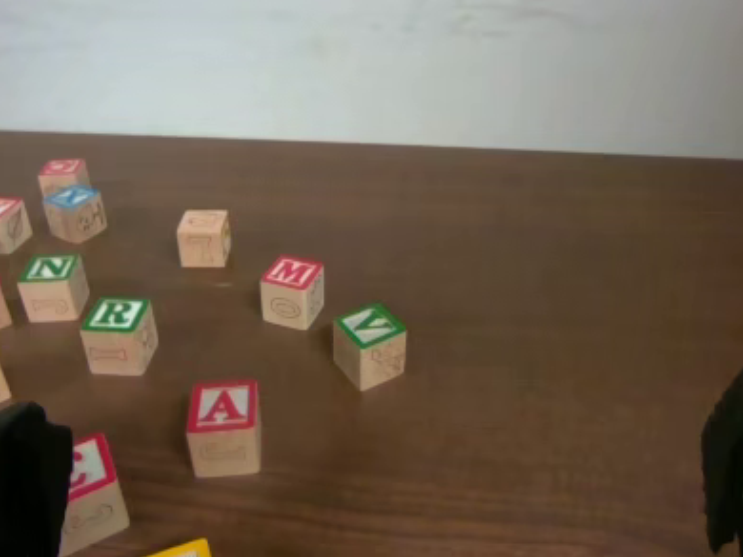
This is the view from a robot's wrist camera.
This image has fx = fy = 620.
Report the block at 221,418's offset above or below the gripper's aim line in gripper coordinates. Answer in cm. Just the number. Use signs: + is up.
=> -12.8
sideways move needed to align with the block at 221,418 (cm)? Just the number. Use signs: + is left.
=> +6.1
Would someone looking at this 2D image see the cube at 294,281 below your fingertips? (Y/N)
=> N.
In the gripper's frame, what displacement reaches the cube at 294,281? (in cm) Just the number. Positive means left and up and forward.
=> (+3.8, -11.8, +24.6)
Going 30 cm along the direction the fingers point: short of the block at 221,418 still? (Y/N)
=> N.
